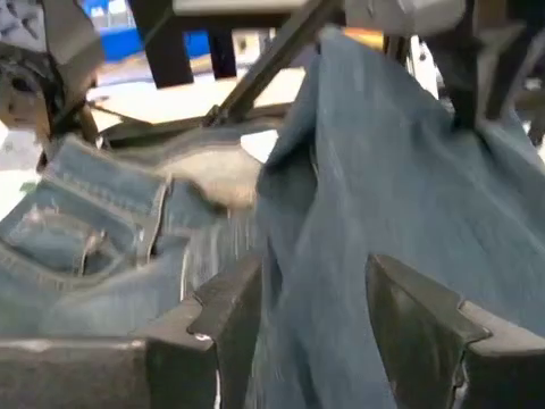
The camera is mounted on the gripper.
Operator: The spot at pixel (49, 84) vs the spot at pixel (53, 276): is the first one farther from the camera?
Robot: yes
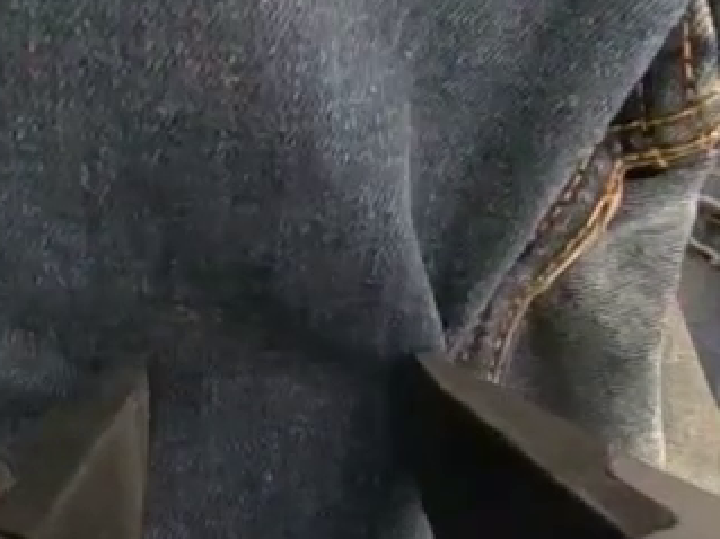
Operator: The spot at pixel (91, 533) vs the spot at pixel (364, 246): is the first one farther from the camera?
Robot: no
